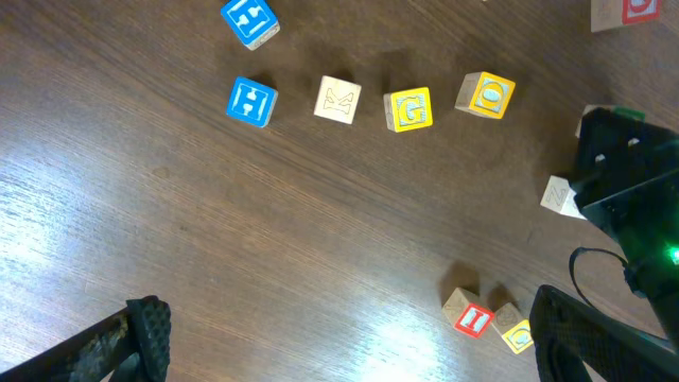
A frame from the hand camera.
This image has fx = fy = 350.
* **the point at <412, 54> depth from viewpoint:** 29.0 centimetres
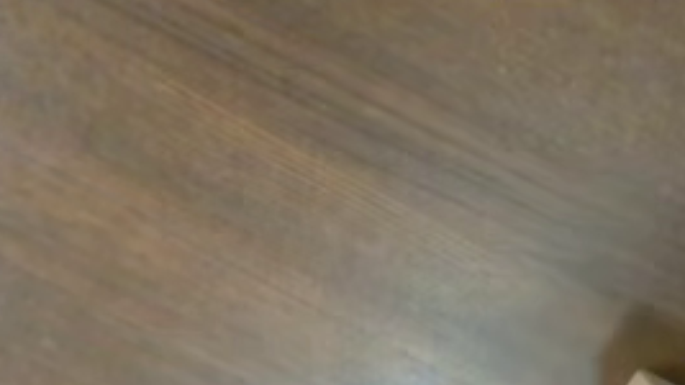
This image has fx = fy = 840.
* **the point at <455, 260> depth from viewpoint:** 33.4 centimetres
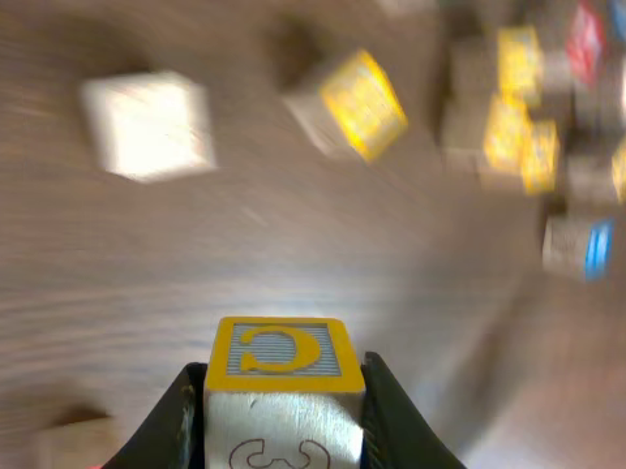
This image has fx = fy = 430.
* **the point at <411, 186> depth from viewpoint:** 25.5 centimetres
